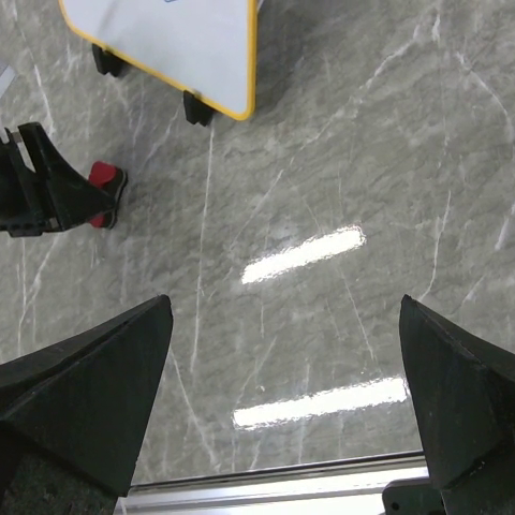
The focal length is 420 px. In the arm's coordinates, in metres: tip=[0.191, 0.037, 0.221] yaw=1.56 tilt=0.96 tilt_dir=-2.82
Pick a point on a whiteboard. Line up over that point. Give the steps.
Whiteboard: pixel (195, 43)
Going straight down, the gripper lands at: (406, 280)
Gap right in the picture ≈ -0.169 m
Gap up in the picture ≈ 0.207 m
Picture right, in the arm's axes = (cos(yaw), sin(yaw)) = (cos(1.56), sin(1.56)) = (0.011, 1.000)
Picture up, in the arm's axes = (-sin(yaw), cos(yaw)) = (-1.000, 0.011)
Move = gap right * picture right + gap up * picture up = -0.169 * (0.011, 1.000) + 0.207 * (-1.000, 0.011) = (-0.209, -0.167) m
New position = tip + move = (0.191, 0.037) + (-0.209, -0.167) = (-0.018, -0.130) m
Length of the move = sqrt((-0.209)^2 + (-0.167)^2) = 0.268 m
Lined up to begin with (within 0.02 m)? 0.268 >= 0.02, so no
